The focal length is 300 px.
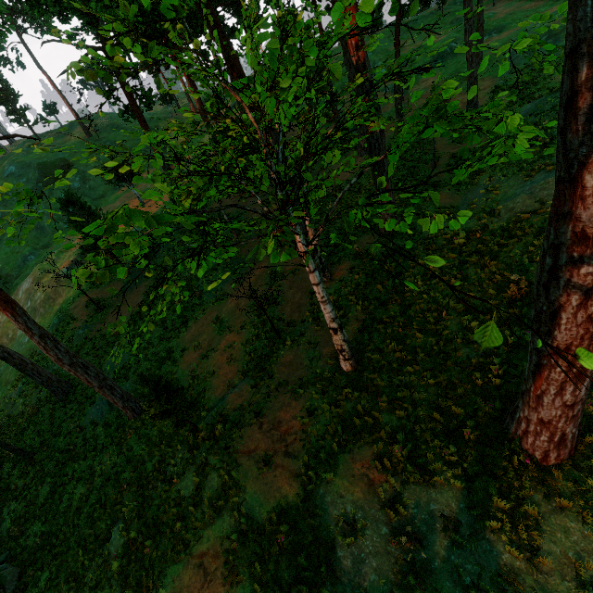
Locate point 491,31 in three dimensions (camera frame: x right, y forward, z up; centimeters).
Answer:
(2438, 3706, 3318)

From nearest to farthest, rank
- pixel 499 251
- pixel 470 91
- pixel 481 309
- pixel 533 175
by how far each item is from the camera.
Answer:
1. pixel 470 91
2. pixel 481 309
3. pixel 499 251
4. pixel 533 175

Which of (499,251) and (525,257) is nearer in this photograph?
(525,257)

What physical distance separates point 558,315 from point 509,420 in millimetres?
3781

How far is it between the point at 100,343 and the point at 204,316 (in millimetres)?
12281

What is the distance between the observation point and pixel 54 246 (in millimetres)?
45719

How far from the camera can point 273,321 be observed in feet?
53.1

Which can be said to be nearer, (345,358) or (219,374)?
(345,358)

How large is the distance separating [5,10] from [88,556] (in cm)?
2008

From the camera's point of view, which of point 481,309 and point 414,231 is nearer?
point 481,309

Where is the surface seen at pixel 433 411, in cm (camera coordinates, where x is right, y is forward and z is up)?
(385, 834, -325)

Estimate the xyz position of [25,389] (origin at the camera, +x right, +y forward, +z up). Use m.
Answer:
(-24.64, 26.95, -8.46)

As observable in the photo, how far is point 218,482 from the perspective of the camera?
998cm

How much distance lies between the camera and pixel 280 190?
7.43 metres

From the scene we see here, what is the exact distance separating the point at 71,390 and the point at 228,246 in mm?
22917

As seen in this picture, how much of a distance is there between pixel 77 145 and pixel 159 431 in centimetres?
6923

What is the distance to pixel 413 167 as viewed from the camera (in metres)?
22.9

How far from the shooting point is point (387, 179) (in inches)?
630

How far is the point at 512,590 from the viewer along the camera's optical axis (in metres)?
5.86

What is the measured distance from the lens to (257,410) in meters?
11.4

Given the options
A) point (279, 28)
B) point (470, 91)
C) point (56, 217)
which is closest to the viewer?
point (470, 91)

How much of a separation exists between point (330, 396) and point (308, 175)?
7.26 metres

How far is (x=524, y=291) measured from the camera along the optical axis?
9.63m
